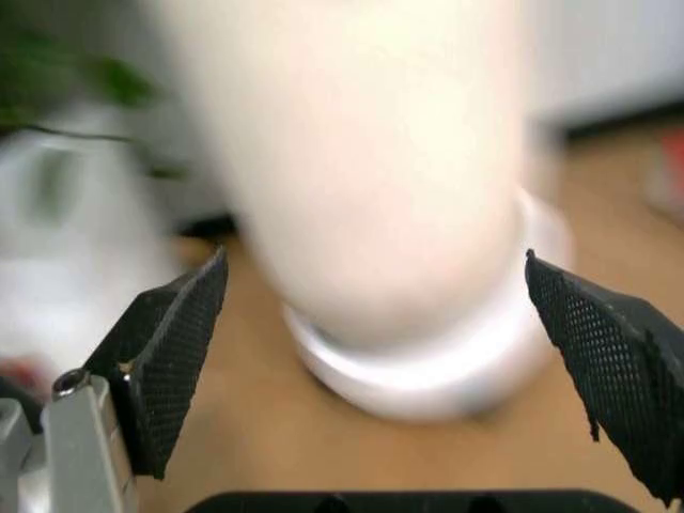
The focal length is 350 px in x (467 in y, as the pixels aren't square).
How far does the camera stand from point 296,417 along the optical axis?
1.902 feet

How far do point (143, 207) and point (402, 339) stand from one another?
1.976ft

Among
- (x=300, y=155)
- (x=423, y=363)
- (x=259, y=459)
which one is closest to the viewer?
(x=300, y=155)

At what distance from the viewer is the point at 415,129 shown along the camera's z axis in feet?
0.867

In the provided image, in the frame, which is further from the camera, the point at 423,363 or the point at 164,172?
the point at 164,172

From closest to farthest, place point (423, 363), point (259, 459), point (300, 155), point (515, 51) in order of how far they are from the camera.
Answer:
point (515, 51), point (300, 155), point (423, 363), point (259, 459)

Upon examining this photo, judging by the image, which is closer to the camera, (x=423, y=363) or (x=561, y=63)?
(x=423, y=363)

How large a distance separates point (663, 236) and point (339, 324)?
545 millimetres

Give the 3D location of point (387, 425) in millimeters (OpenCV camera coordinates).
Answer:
(69, 184, 504)

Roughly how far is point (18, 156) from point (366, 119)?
0.629 metres

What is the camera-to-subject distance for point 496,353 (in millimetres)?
356

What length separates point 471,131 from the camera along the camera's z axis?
0.869 feet

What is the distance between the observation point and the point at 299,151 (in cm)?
29.8

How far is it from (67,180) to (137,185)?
0.372ft

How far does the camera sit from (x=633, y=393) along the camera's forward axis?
0.077m

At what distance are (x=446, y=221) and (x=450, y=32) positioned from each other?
0.113m

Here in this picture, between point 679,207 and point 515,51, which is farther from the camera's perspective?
point 679,207

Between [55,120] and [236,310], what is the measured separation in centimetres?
47.3

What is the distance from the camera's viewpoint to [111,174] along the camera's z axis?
664 mm

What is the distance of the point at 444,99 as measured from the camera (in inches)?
9.95

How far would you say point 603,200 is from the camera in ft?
2.080

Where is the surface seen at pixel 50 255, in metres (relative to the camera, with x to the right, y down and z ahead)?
(-0.549, -0.003, 0.645)

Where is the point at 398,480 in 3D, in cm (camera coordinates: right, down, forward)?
(7.5, 21.5, 44.4)
